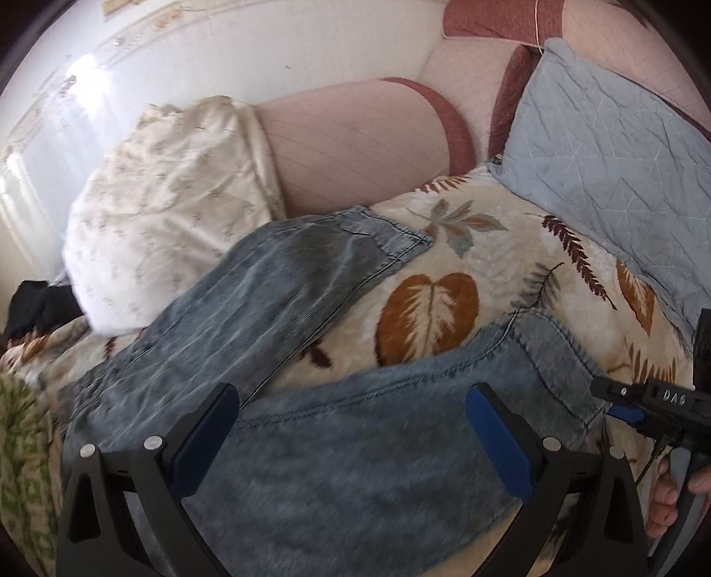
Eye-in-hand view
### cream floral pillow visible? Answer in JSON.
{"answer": true}

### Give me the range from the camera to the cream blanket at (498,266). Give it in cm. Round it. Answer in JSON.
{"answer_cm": 31}

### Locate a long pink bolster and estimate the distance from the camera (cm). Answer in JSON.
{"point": [356, 142], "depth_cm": 40}

